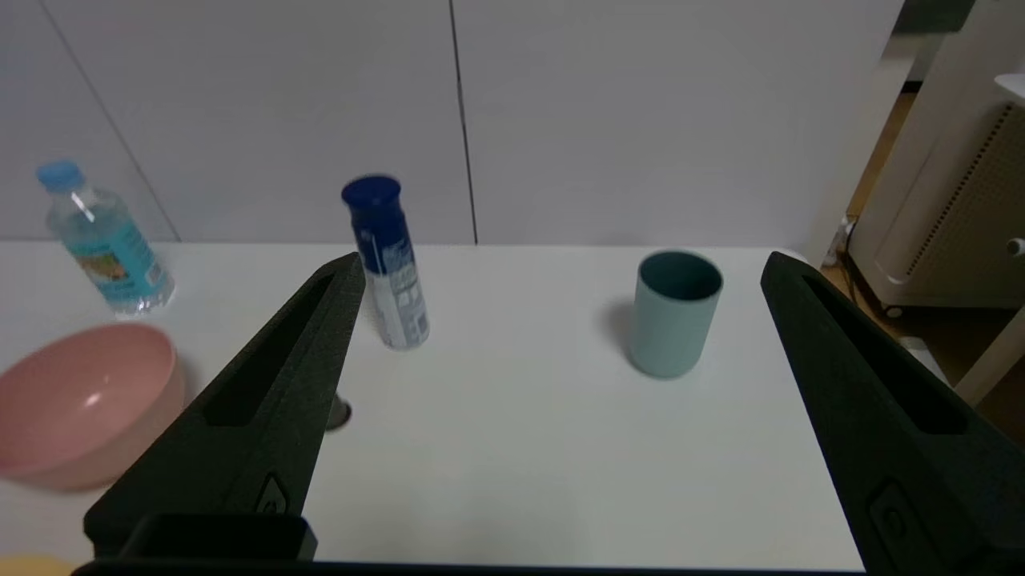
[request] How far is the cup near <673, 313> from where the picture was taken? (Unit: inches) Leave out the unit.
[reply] 16.6
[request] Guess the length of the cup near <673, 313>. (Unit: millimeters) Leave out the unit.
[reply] 118
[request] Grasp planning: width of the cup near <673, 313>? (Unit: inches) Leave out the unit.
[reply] 2.6
